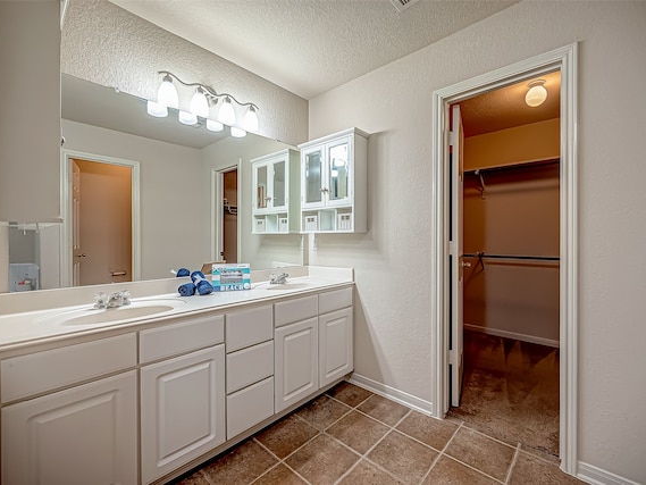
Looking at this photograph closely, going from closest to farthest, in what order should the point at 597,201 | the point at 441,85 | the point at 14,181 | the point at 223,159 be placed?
the point at 14,181 < the point at 597,201 < the point at 441,85 < the point at 223,159

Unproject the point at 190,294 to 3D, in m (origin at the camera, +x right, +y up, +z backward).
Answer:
(-0.79, -0.31, -1.79)

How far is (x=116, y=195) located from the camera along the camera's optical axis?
1786 mm

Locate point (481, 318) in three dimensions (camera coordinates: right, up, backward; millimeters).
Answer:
(1937, -923, -3454)

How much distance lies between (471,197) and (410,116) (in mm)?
1986

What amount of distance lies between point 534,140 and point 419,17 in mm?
2131

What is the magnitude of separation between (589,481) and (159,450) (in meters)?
2.00

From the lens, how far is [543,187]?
3006 millimetres

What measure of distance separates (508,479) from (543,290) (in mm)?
2301

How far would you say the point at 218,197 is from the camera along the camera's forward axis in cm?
220

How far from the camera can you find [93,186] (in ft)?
5.55

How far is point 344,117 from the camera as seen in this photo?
7.96ft

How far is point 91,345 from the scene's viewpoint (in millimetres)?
1171

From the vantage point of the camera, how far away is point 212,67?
2.06 m

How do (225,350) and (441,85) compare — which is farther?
(441,85)

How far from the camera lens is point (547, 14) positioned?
4.71ft

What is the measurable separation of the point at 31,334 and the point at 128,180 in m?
1.01

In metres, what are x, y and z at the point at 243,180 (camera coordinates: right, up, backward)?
(-0.62, 0.49, -2.33)

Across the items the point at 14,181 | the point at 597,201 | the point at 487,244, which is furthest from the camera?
the point at 487,244

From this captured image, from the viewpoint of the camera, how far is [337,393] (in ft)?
7.27

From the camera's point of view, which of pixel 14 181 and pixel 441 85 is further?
pixel 441 85

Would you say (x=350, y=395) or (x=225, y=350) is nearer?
(x=225, y=350)

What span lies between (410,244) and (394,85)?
1.16m
